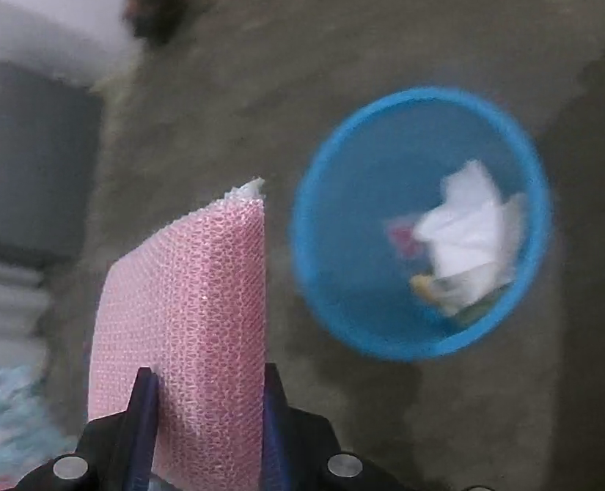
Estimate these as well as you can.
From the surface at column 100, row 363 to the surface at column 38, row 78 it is 1.365 m.
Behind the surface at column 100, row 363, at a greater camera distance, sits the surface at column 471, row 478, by 0.360 m.
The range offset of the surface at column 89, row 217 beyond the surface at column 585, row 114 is 0.729 m.
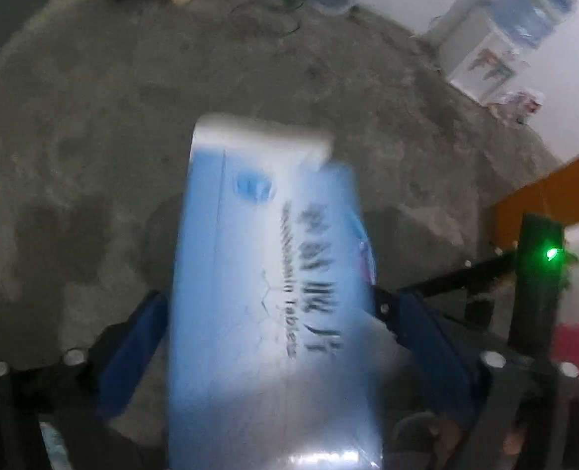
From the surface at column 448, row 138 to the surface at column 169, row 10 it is 1.065 m.
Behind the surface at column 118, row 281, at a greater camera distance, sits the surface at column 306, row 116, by 0.261 m.
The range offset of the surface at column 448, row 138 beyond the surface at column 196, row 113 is 0.288 m.
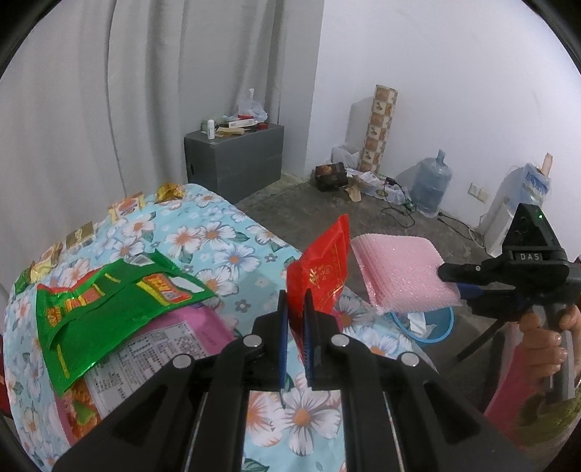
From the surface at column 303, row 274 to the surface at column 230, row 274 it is 0.194 m.
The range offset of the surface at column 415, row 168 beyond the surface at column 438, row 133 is 0.254 m.
